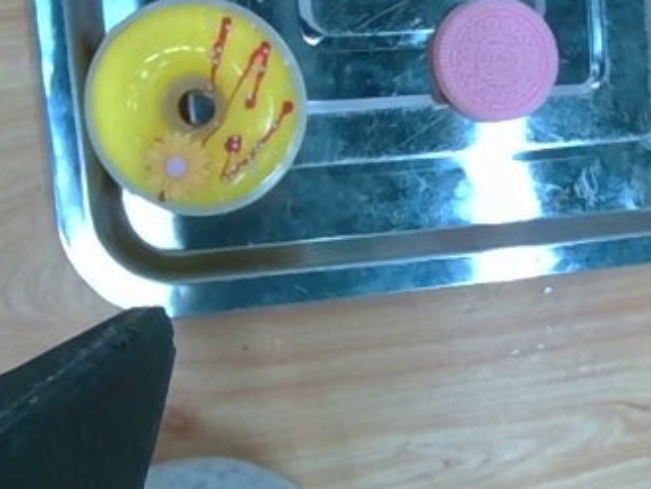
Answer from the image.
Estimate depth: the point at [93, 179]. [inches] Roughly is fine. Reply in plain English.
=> Along the camera's viewing axis, the point at [93, 179] is 11 inches out.
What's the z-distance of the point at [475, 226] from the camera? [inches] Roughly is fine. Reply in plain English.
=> The photo places the point at [475, 226] at a depth of 12 inches.
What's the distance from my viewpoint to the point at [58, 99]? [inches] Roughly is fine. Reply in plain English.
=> The range from the camera to the point at [58, 99] is 11 inches.
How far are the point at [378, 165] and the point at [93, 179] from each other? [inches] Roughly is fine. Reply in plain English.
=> The estimated distance from the point at [93, 179] to the point at [378, 165] is 4 inches.
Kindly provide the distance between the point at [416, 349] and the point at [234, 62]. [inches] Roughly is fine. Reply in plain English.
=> The estimated distance from the point at [234, 62] to the point at [416, 349] is 5 inches.
